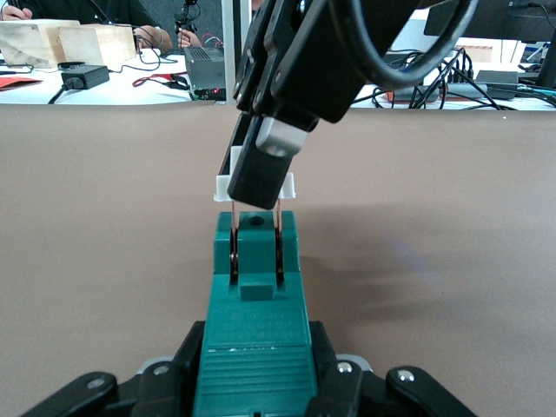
Measured from the camera, point (433, 77) sits behind point (66, 192) by 14 in.
The Euclidean distance from point (438, 326) to point (283, 285) measures 4 in.
In this photo, of point (438, 326) and point (23, 157), the more distant one is point (23, 157).
